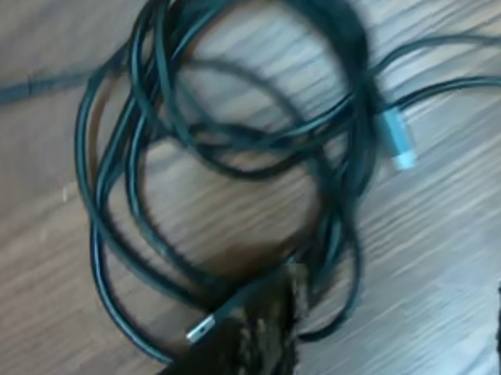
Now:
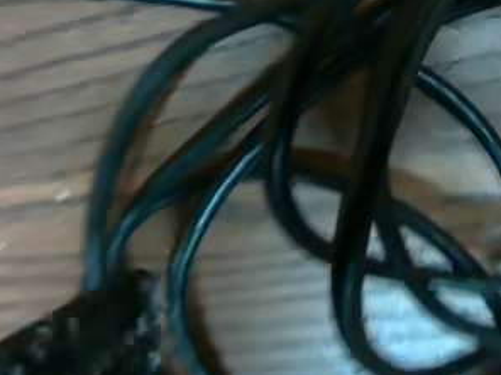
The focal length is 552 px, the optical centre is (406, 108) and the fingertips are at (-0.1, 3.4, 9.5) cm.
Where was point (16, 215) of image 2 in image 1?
[45, 219]
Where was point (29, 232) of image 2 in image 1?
[56, 225]
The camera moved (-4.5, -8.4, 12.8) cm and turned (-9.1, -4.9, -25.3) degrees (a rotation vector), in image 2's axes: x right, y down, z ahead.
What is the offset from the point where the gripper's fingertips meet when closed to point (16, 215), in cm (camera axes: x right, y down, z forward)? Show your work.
Same point in image 1: (45, 219)
Lens distortion: small
Without the rotation = (45, 219) rotated by (9.1, 4.9, 25.3) degrees = (113, -17)
Disparity in y = -17 - 215 = -232 px
Pixels from centre = -17 - 108 = -125 px
Depth = (focal length * move down - pixels from centre * move ahead) / disparity = (552 * (-8.4) - (-125) * 12.8) / (-232) = (-4636.8 - (-1600)) / (-232) = -3036.8 / (-232) = 13.1 cm
Right of the camera: about -9.4 cm
Down from the camera: about 2.6 cm
From the fingertips = (right, down, depth) - fingertips = (-9.4, 2.6, 13.1) - (-0.1, 3.4, 9.5) = (-9.3, -0.8, 3.6) cm
Between the fingers? no
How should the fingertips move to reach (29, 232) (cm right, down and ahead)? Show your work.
Same point in image 1: (56, 225)
Lens distortion: small
Without the rotation = (56, 225) rotated by (9.1, 4.9, 25.3) degrees = (121, -7)
Disparity in y = -7 - 232 = -239 px
Pixels from centre = -7 - 108 = -115 px
Depth = (focal length * move down - pixels from centre * move ahead) / disparity = (552 * (-8.4) - (-115) * 12.8) / (-239) = (-4636.8 - (-1472)) / (-239) = -3164.8 / (-239) = 13.2 cm
Right of the camera = (x - centre x) * depth / focal length = (29 - 406) * 13.2 / 552 = -9.0 cm
Down from the camera = (y - centre y) * depth / focal length = (232 - 108) * 13.2 / 552 = 3.0 cm
From the fingertips = (right, down, depth) - fingertips = (-9.0, 3.0, 13.2) - (-0.1, 3.4, 9.5) = (-8.9, -0.4, 3.7) cm
Between the fingers? no
